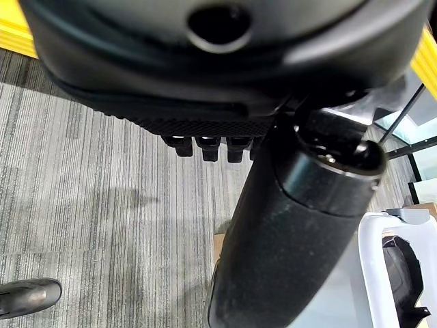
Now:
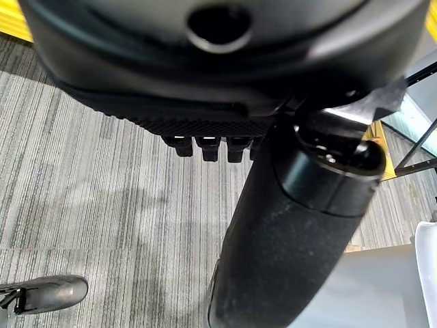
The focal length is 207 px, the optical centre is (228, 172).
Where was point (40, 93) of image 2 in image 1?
[0, 94]
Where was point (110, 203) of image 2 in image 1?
[80, 205]
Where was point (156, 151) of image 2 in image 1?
[128, 149]
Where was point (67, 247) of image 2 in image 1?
[38, 251]
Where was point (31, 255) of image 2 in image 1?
[0, 261]
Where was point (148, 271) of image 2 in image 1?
[124, 270]
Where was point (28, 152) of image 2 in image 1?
out of view
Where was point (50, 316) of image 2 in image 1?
[24, 320]
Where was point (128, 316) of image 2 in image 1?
[104, 315]
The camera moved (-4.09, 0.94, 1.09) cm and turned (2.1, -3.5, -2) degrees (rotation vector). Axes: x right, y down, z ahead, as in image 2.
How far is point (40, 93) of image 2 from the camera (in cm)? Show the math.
In image 1: (0, 94)
Lens distortion: small
With the camera's turn undone = (0, 94) rotated by (-2.1, 3.5, 2) degrees = (31, 100)
Disparity in x = 31 - 40 = -9 px, too small to triangulate
Depth by eye ~ 53.1 cm
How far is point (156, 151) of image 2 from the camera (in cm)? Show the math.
In image 1: (128, 149)
Lens distortion: small
With the camera's turn undone = (128, 149) rotated by (-2.1, 3.5, 2) degrees = (144, 154)
Disparity in x = 144 - 156 = -12 px
Pixels from centre = 144 - 228 = -84 px
Depth = (focal length * move right - pixels from centre * move ahead) / disparity = (207 * (-4.09) - (-84) * 1.09) / (-12) = (-846.63 - (-91.56)) / (-12) = -755.07 / (-12) = 62.9 cm
